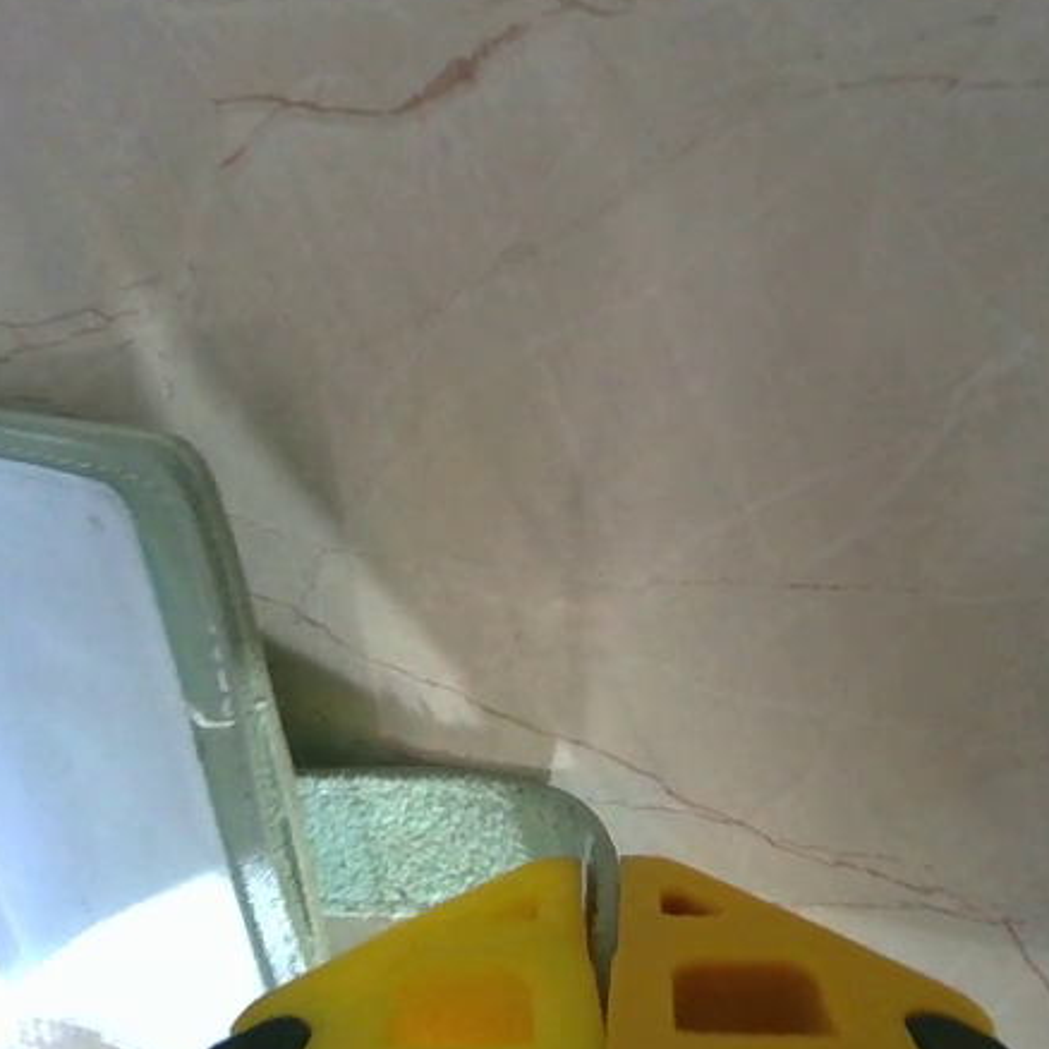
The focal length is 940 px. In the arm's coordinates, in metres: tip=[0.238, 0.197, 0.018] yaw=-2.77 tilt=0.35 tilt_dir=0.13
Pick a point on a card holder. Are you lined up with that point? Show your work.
Card holder: at (434, 832)
Spot straight below the gripper: (630, 858)
Error right in the image: about -0.022 m
Error up in the image: about 0.000 m
Image right, in the arm's axes = (cos(yaw), sin(yaw)) = (cos(-2.77), sin(-2.77)) = (-0.932, -0.363)
Image up, in the arm's axes = (-sin(yaw), cos(yaw)) = (0.363, -0.932)
Move = error right * image right + error up * image up = -0.022 * (-0.932, -0.363) + 0.000 * (0.363, -0.932) = (0.021, 0.008) m
New position = tip + move = (0.238, 0.197) + (0.021, 0.008) = (0.259, 0.205) m
Distance to move = sqrt(0.021^2 + 0.008^2) = 0.022 m
Lined up (within 0.02 m)? 0.022 >= 0.02, so no
